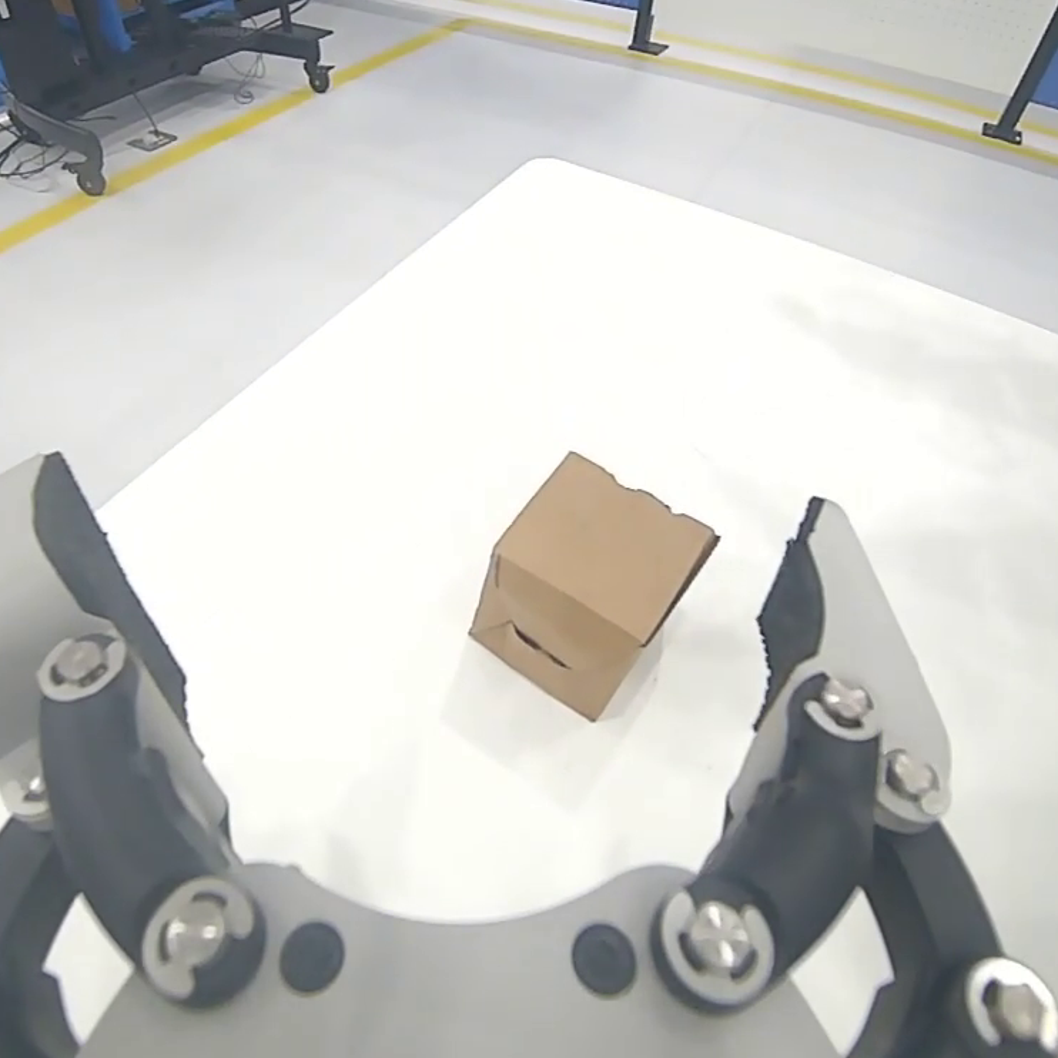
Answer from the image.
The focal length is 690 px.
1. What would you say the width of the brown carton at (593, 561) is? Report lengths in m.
0.078m
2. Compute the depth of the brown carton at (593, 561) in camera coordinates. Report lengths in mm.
306mm
